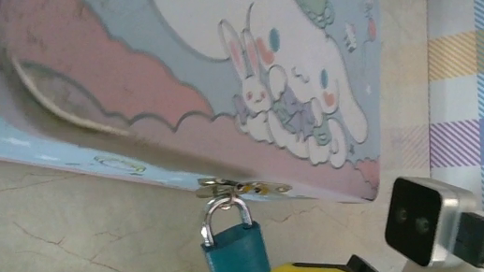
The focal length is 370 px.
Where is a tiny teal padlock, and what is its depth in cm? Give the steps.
Position in the image: (235, 251)
Opposite edges: (204, 253), (262, 233)
Apparent size = √((262 − 204)² + (253 − 233)²) = 61 px
Actual size ≈ 2.4 cm
Depth = focal length × actual size ÷ apparent size = 370 × 2.4 ÷ 61 = 14.6 cm
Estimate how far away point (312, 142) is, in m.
0.137
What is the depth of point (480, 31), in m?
0.693
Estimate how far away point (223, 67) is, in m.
0.100
